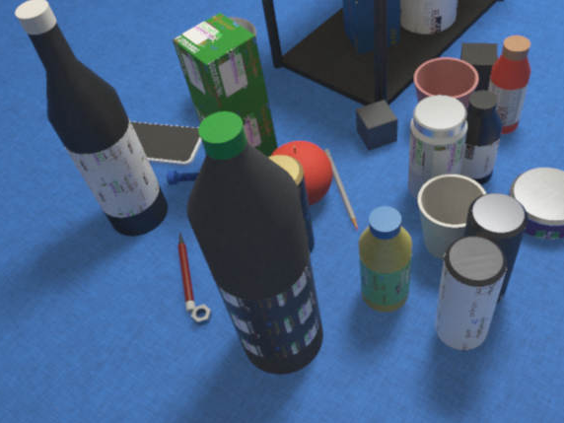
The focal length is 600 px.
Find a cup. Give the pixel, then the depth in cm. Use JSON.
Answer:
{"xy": [446, 208], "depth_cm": 68.3}

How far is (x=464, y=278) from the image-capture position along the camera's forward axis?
0.51 meters

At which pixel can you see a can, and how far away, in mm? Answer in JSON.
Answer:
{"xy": [468, 291], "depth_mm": 514}

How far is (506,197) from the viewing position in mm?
553

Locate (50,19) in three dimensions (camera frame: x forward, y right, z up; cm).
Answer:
(55.3, -21.1, 17.5)

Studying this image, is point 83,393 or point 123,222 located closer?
point 83,393

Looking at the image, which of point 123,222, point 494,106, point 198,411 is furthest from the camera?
point 123,222

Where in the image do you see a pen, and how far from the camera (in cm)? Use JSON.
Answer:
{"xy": [185, 275], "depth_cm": 69.9}

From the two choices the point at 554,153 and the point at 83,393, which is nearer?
the point at 83,393

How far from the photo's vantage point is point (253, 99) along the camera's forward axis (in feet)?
2.33

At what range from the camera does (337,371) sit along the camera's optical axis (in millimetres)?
611

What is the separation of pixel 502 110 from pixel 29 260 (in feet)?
2.05

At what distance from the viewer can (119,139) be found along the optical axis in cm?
64.9

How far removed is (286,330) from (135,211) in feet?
0.91

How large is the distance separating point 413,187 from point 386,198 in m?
0.04

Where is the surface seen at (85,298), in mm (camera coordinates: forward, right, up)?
(711, -233, -103)

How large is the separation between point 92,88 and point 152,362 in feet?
0.96

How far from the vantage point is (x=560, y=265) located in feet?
2.13

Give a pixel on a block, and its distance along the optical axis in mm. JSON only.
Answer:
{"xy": [377, 125], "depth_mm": 764}

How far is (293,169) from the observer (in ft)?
2.00

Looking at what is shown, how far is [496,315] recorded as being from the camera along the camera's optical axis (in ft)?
2.05
